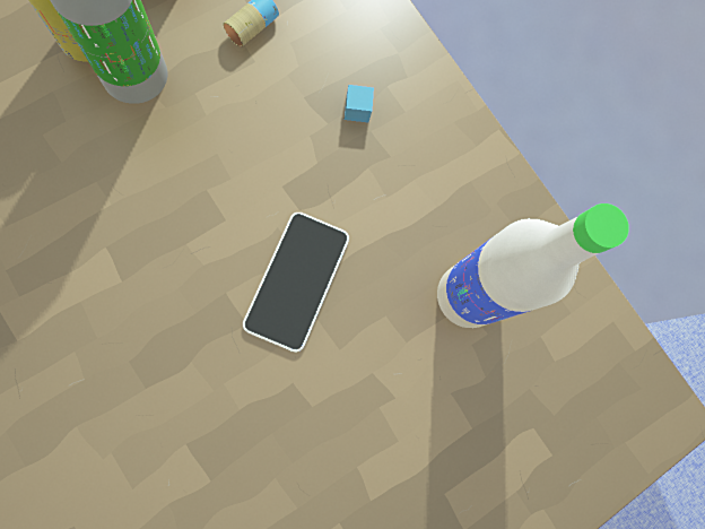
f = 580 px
Query: Camera-to-block at (x=358, y=103) range?
a. 2489 millimetres
b. 1294 millimetres
c. 349 millimetres
d. 672 millimetres
Result: d
Query: Are the camera and the surface at (x=144, y=187) separated by more than 1000 millimetres?
a. Yes
b. No
Result: b
Query: Am I right that the phone at (x=296, y=282) is closer to the camera than the bottle at (x=527, y=266), or not?
a. Yes
b. No
Result: b
Query: Judging from the image, how far is the battery at (x=251, y=19) from the phone at (x=296, y=282)?
a. 181 millimetres
b. 315 millimetres
Result: b
